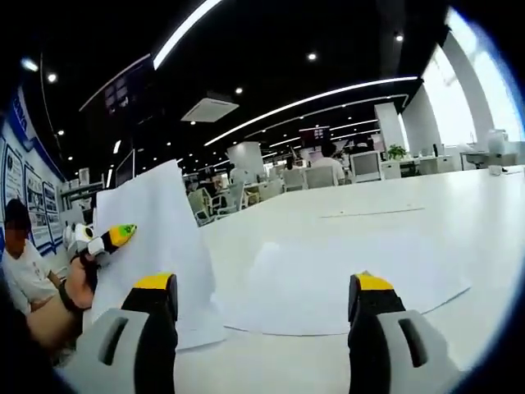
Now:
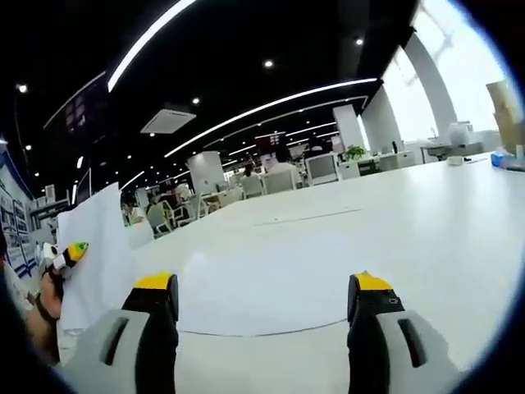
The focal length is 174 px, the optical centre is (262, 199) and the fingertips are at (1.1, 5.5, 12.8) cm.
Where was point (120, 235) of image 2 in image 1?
[183, 219]
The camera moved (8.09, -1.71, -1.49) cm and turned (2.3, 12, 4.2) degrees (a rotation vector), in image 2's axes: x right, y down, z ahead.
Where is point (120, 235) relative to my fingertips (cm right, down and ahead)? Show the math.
In image 1: (183, 219)
Lens distortion: too large to triangulate
Depth ≈ 20.3 cm
Right of the camera ≈ -22.8 cm
Down from the camera ≈ 5.8 cm
From the fingertips = (right, down, depth) − fingertips = (-22.8, 5.8, 20.3) − (1.1, 5.5, 12.8) = (-23.9, 0.3, 7.5) cm
Between the fingers? no
